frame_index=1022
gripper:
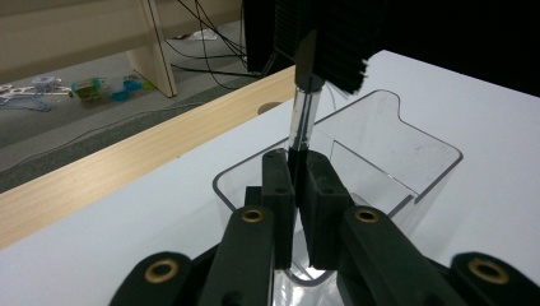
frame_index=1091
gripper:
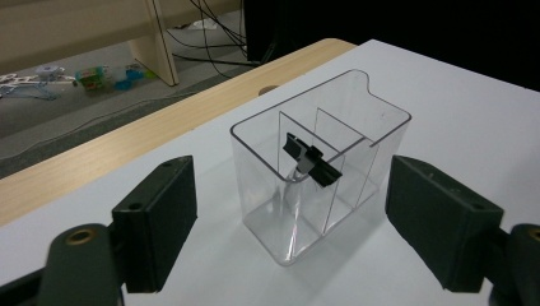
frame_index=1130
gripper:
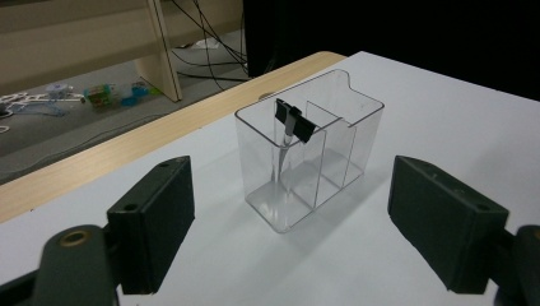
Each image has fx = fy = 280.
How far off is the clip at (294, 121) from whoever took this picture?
14.7 centimetres
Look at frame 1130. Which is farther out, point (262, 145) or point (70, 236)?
point (262, 145)
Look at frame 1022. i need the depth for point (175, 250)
20.4 centimetres
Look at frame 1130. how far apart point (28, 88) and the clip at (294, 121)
152.7 centimetres
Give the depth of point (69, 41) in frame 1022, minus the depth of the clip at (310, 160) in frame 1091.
104.1 centimetres
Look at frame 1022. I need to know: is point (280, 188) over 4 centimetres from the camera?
yes
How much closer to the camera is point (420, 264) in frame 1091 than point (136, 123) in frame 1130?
135.8 centimetres
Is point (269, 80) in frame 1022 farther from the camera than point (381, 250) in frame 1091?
yes
